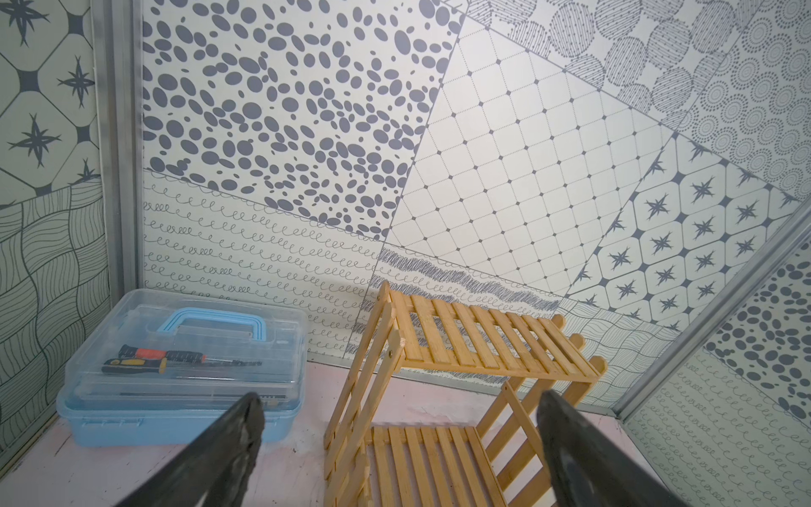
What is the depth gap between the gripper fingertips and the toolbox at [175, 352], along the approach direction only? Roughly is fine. Around 22 cm
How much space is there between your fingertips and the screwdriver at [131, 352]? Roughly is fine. Around 44 cm
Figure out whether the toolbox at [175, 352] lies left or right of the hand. Left
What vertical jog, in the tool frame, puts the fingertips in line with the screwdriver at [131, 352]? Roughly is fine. 19 cm down
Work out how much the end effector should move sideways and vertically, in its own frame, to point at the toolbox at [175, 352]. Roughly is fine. 30 cm left / 21 cm down
